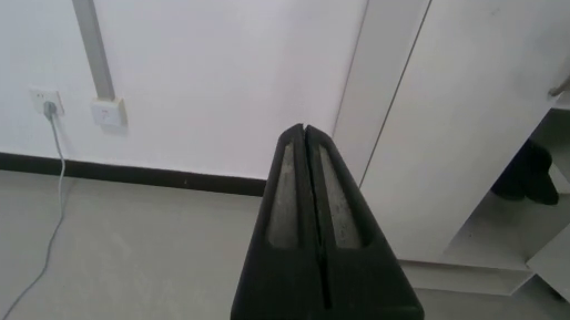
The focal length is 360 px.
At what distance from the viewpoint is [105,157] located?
3.535ft

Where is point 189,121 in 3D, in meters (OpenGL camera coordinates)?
(-0.266, 0.107, -0.989)

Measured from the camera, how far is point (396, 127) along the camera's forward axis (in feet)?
2.06

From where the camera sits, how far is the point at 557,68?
1.826 ft

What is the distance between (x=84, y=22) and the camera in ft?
2.58

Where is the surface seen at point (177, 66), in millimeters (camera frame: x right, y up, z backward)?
(-265, 229, -878)

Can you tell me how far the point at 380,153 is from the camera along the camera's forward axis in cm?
67.0

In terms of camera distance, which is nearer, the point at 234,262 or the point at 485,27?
the point at 485,27

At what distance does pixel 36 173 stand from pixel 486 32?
1234 mm

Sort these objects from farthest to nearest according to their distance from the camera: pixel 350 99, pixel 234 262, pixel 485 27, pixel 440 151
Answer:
pixel 234 262 → pixel 350 99 → pixel 440 151 → pixel 485 27

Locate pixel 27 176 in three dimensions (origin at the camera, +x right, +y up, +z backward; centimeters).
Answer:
(-80.0, -5.2, -108.9)

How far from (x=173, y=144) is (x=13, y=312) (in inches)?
22.14

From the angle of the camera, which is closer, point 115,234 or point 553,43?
point 553,43

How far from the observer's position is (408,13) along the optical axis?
525 mm

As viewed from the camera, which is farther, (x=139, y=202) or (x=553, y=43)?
(x=139, y=202)

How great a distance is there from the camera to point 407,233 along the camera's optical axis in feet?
2.81

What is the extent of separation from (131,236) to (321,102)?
650 millimetres

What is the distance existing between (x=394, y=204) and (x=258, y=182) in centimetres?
47.0

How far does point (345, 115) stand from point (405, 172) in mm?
231

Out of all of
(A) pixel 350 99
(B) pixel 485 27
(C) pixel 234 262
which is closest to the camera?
(B) pixel 485 27

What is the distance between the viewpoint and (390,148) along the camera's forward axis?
2.173 ft

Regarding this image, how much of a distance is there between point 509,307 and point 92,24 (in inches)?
52.40

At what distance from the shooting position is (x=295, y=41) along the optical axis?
0.84 meters
